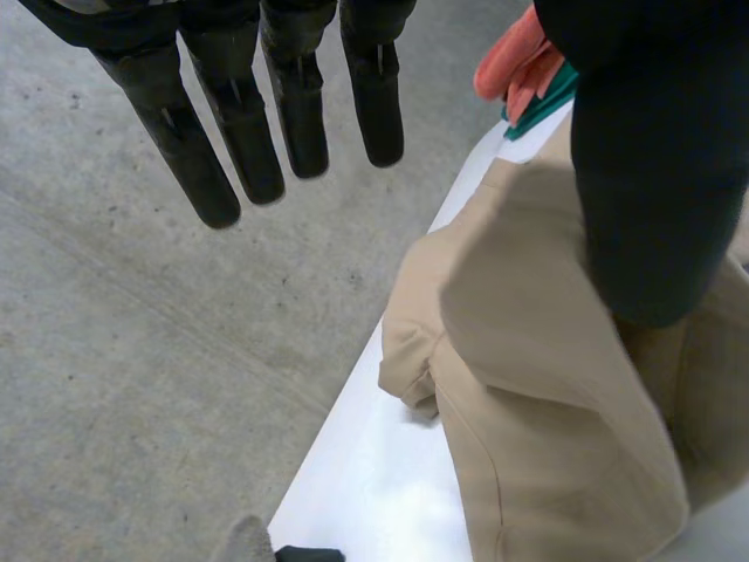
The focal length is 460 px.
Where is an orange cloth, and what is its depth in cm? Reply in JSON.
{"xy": [521, 64], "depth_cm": 62.5}
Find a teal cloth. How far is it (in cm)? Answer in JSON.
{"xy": [563, 87], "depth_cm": 60.1}
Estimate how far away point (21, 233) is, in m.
0.595
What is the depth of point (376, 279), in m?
0.802
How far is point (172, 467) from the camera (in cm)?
59.0
